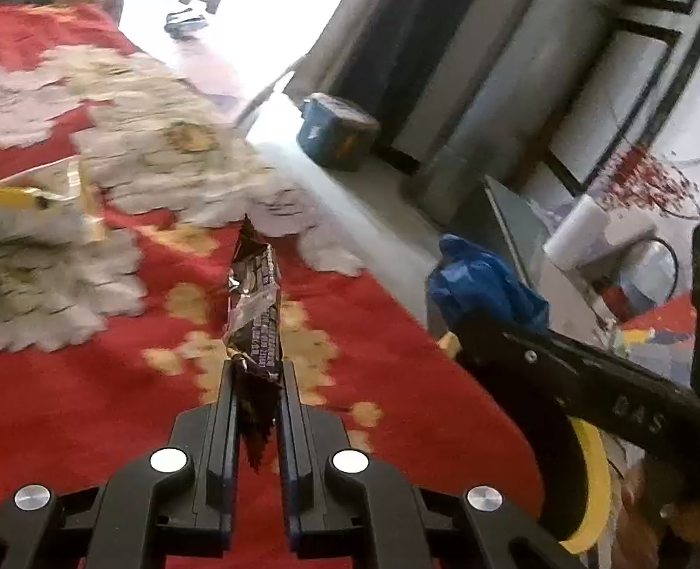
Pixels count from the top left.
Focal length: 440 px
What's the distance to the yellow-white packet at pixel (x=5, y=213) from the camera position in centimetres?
about 15.2 cm
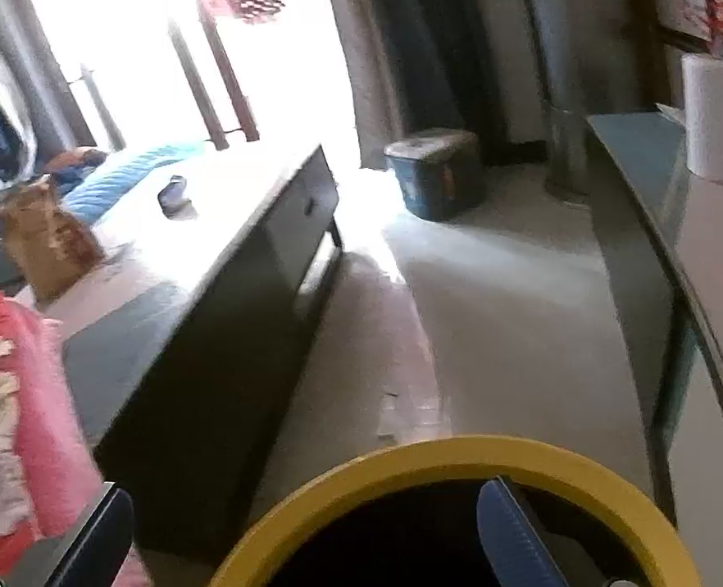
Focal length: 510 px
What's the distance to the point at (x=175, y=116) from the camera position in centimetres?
about 239.7 cm
